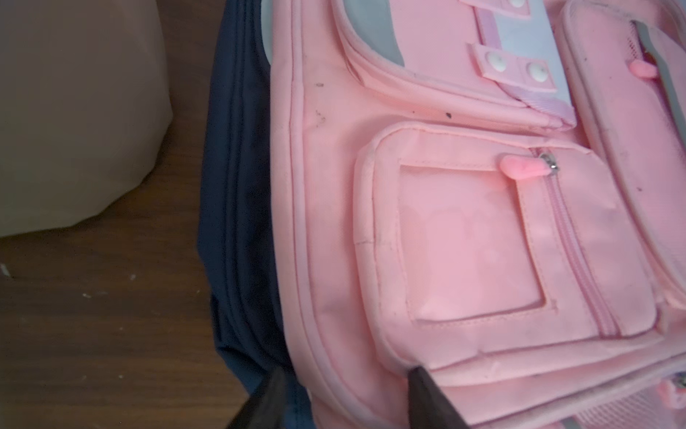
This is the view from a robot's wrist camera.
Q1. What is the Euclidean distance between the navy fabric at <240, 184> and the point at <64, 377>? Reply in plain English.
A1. That's roughly 12.5 cm.

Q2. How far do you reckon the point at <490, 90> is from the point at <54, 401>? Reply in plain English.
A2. 27.0 cm or so.

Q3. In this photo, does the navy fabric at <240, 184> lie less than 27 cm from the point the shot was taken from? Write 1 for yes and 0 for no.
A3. 1

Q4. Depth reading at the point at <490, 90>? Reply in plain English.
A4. 13.9 cm.

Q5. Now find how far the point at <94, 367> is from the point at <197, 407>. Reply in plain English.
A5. They're about 5.5 cm apart.

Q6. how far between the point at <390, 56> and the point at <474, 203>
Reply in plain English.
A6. Approximately 8.0 cm.

